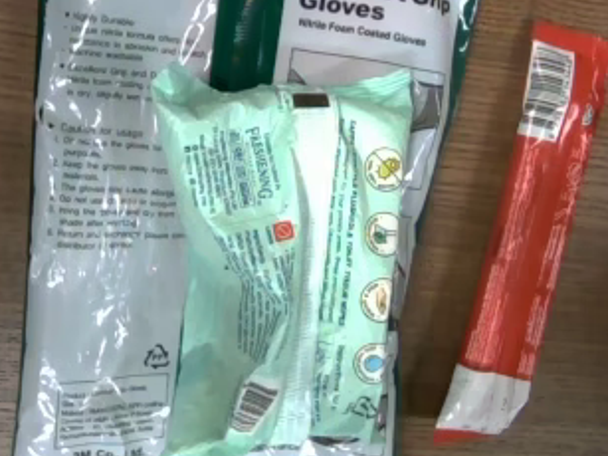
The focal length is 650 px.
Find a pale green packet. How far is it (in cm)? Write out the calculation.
Location: (282, 151)
Opposite edges: (282, 86), (282, 445)
Size in the image = 445 - 86 = 359 px
Real size ≈ 10.9 cm
Depth = focal length · real size / size in the image = 650 · 10.9 / 359 = 19.7 cm
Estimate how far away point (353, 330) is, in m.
0.186
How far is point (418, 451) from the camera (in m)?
0.242
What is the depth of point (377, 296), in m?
0.186
